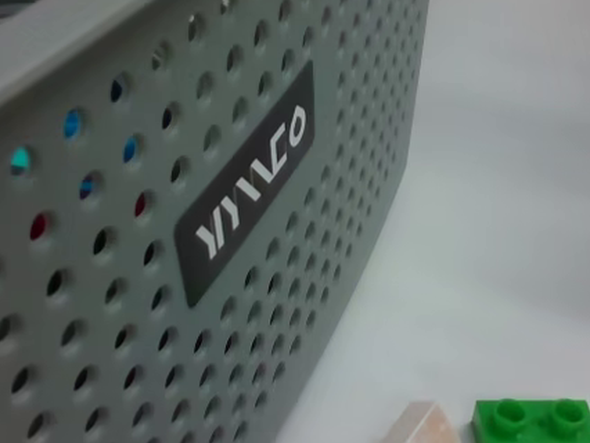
What distance is pixel (259,314) from the camera at? Around 18.9cm.
What distance is pixel (407,179) from the camera at? Around 34.1cm.
What distance is pixel (549,89) from the camera at? Around 39.3cm.
What distance is pixel (291,324) from the camera at? Around 21.2cm.
What distance is pixel (227,368) from the camera at? Around 17.8cm.
What distance is pixel (21,71) from the camera at? Around 8.9cm.
Please verify whether the lens is less than 10cm from pixel (291,305). No
